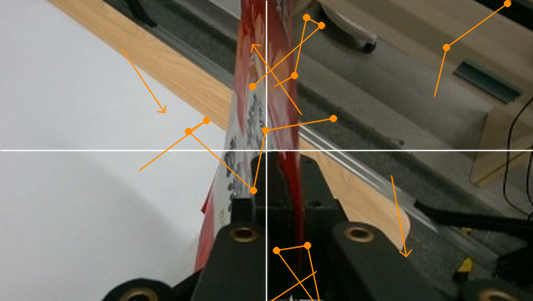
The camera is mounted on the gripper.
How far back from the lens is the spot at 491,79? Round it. 1.2m
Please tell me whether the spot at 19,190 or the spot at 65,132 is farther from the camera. the spot at 65,132
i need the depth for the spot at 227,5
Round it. 1.6m
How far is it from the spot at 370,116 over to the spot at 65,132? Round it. 1.3m
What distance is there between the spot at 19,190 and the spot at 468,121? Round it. 1.9m
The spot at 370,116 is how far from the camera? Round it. 1.5m
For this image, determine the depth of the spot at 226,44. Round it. 1.6m
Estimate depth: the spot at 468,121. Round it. 1.7m
